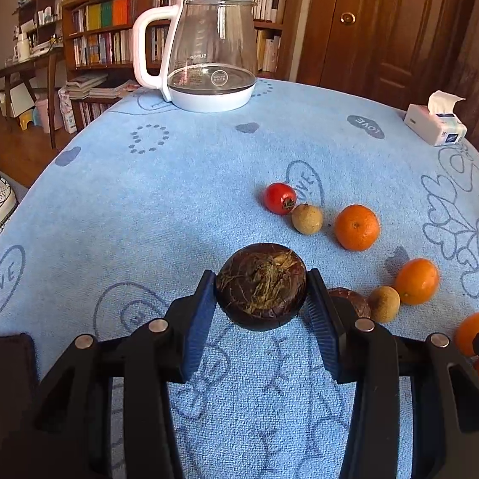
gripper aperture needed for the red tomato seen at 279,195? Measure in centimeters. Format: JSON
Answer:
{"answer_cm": 2.9}
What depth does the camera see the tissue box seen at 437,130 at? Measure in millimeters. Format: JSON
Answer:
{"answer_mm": 386}
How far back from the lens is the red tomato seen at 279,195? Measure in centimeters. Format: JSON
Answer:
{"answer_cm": 22.6}
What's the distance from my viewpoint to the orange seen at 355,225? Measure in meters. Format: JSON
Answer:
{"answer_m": 0.201}
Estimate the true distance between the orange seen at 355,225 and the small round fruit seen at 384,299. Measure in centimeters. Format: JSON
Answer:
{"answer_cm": 6.5}
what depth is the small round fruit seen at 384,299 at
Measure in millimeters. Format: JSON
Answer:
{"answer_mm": 163}
